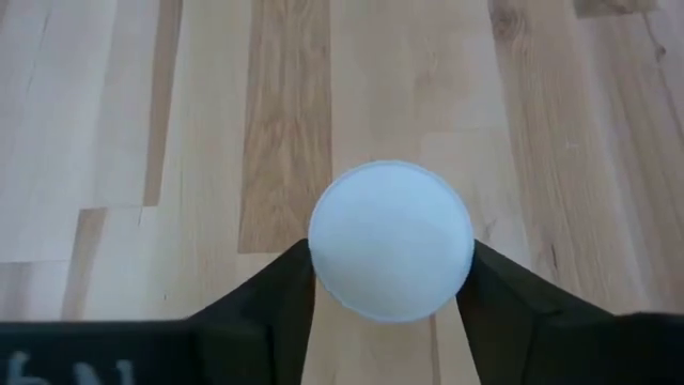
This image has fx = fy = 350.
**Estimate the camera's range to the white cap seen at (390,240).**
9.3 centimetres

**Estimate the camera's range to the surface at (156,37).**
20.4 centimetres

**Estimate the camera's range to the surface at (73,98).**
19.8 centimetres

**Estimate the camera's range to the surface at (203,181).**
17.6 centimetres

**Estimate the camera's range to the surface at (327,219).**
9.6 centimetres

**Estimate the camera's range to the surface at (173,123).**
18.7 centimetres

